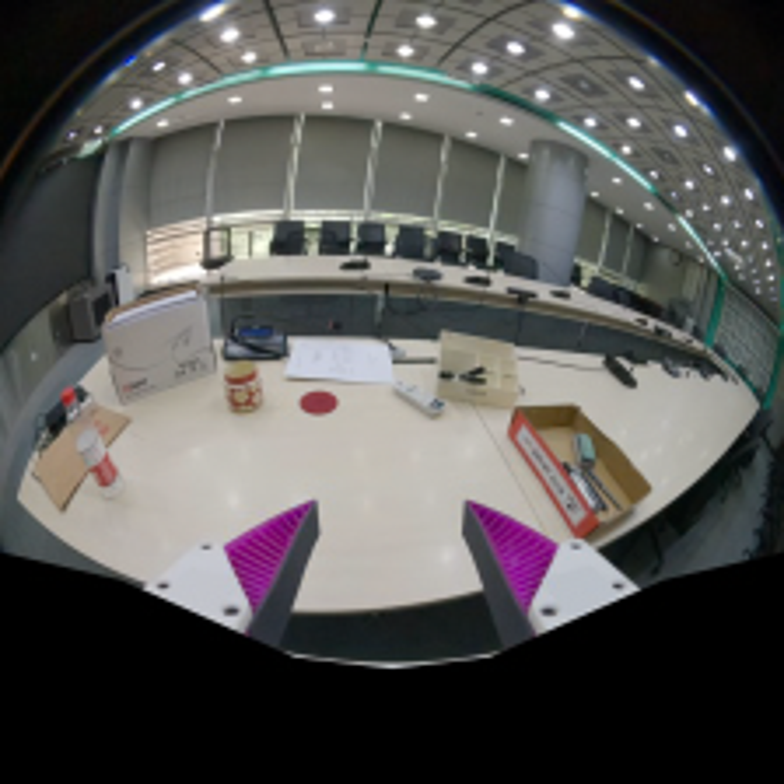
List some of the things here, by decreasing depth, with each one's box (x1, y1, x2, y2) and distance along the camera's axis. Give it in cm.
- black office chair: [494, 242, 514, 270], 573.5 cm
- black office chair: [466, 234, 490, 270], 545.0 cm
- black office chair: [434, 231, 462, 266], 508.4 cm
- black office chair: [354, 224, 385, 256], 473.5 cm
- black office chair: [392, 224, 424, 259], 472.3 cm
- black office chair: [318, 220, 350, 256], 461.1 cm
- black office chair: [270, 220, 308, 256], 406.1 cm
- black office chair: [588, 276, 616, 301], 333.8 cm
- black office chair: [504, 252, 539, 280], 328.9 cm
- white paper sheet: [287, 340, 392, 385], 84.6 cm
- open cardboard box: [438, 332, 518, 410], 82.0 cm
- white remote control: [392, 382, 444, 416], 72.9 cm
- red round coaster: [301, 392, 340, 416], 70.0 cm
- open cardboard box: [508, 406, 651, 536], 68.5 cm
- jar with red lid: [224, 360, 262, 413], 59.3 cm
- white cardboard box: [102, 287, 217, 402], 58.2 cm

